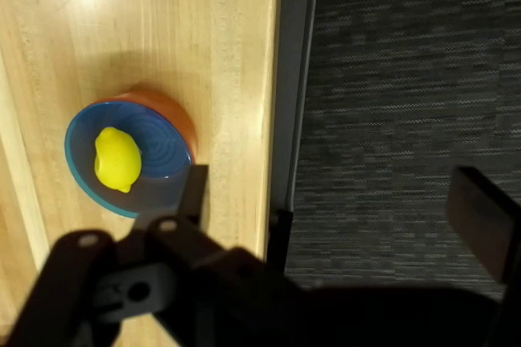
Sweeping sideways from the photo's centre, which direction gets you to the edge without ever passing the bowl seen at <159, 144>, right or left?

right

After a left-right mirror of this image, would the part of the bowl seen at <159, 144> sit in the left or right half?

right

If I push the yellow lemon seen at <118, 159> from its left side, will it move away from the centre or toward the centre of the photo?

toward the centre

